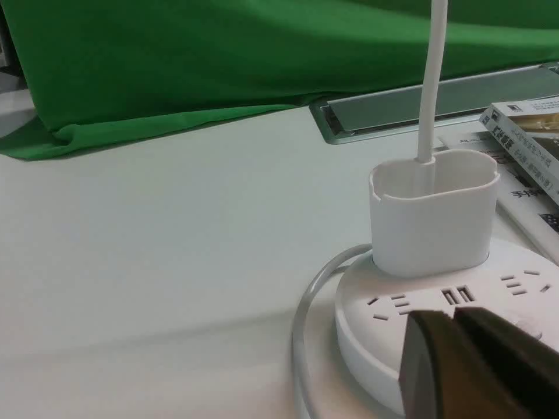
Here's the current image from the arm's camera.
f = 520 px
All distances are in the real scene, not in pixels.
Next, the distance between pixel (46,82) and pixel (496,390). about 63.9 cm
Which is nearer in depth, pixel (0,349) or pixel (466,125)? pixel (0,349)
Find which of pixel (465,139) and pixel (46,82) lies farther from the camera. pixel (46,82)
Which of pixel (496,390) and pixel (220,167) is the camera farther from? pixel (220,167)
Judge whether pixel (516,355) lies more than 4 cm away from the camera. Yes or no? yes
Kindly provide the distance between pixel (220,167) and pixel (0,349). about 26.3 cm
